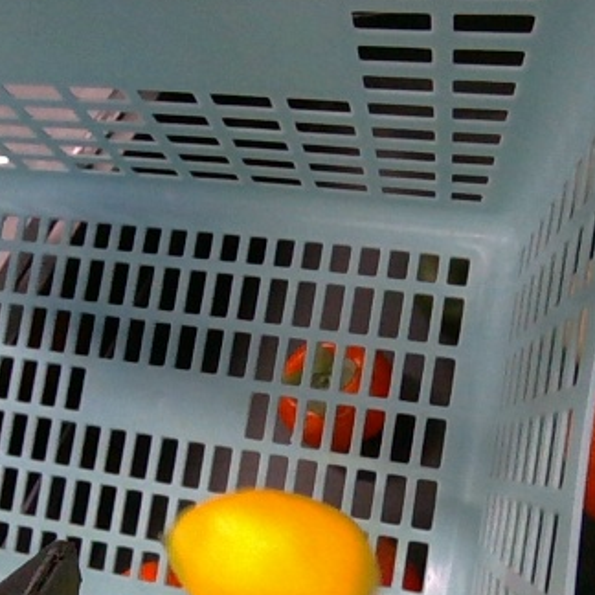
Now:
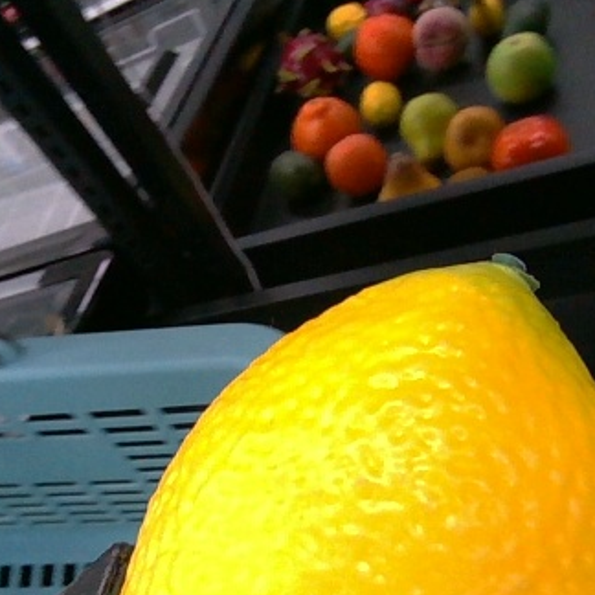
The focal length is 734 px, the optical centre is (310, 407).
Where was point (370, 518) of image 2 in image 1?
moved
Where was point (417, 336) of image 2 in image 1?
moved
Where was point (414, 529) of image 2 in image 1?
moved
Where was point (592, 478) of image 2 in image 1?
moved
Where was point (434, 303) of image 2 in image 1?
moved
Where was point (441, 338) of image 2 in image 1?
moved
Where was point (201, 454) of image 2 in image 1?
moved
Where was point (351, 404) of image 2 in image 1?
moved
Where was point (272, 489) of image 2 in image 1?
moved
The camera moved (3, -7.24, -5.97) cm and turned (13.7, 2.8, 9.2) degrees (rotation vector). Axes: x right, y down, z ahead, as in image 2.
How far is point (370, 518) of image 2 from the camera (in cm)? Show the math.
Match in image 1: it moved, so can't triangulate
Depth by eye: about 6.7 cm
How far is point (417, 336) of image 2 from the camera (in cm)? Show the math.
Match in image 1: it moved, so can't triangulate
Depth by eye: about 7.5 cm
